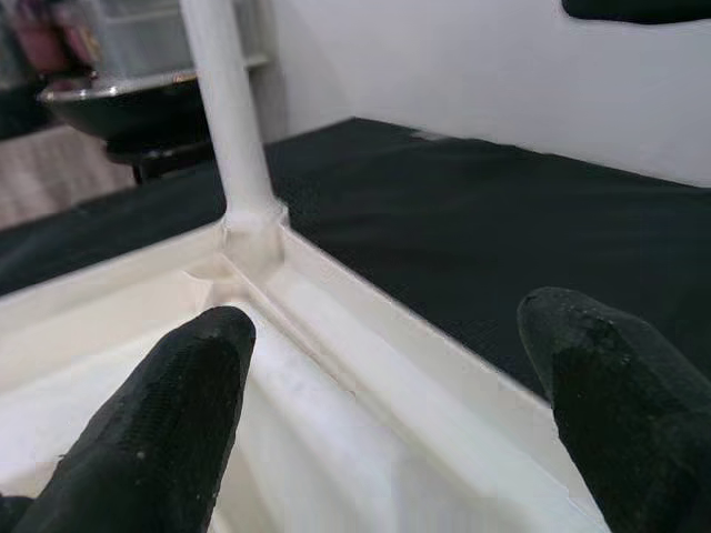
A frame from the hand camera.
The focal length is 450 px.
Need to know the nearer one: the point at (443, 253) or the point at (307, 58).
The point at (443, 253) is in front.
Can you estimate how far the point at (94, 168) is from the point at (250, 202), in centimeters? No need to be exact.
Roughly 97 cm.
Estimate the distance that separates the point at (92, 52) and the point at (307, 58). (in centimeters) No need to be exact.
About 43 cm, straight-line.
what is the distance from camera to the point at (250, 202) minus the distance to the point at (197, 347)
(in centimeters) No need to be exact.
Something like 30 cm.
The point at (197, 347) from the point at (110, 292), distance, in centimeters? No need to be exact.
roughly 28 cm
